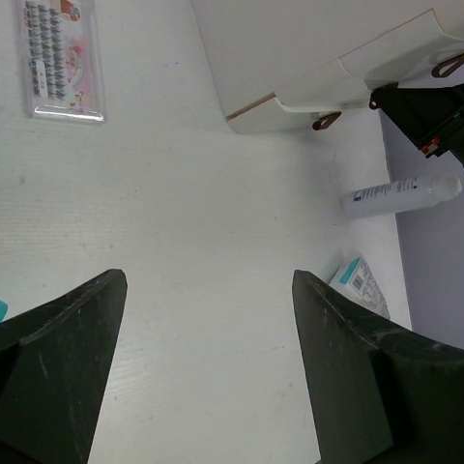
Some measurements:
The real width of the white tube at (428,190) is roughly 39 millimeters.
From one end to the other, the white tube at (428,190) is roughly 155 millimeters.
